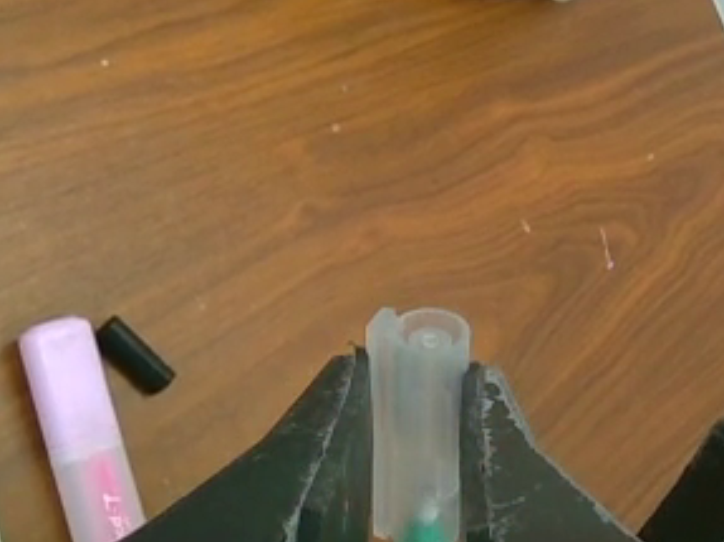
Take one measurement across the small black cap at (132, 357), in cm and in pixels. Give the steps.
True size ≈ 3.0 cm
Edges: (102, 326), (162, 387)
Size in the image = √((162 - 102)² + (387 - 326)²) = 86 px
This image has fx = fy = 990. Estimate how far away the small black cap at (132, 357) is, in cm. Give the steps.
Depth = focal length · true size / size in the image = 990 · 3.0 / 86 = 34.5 cm
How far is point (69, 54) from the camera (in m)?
0.367
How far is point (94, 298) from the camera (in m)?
0.349
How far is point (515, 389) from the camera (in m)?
0.474
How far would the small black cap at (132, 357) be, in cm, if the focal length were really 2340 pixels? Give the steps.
Depth = focal length · true size / size in the image = 2340 · 3.0 / 86 = 81.6 cm
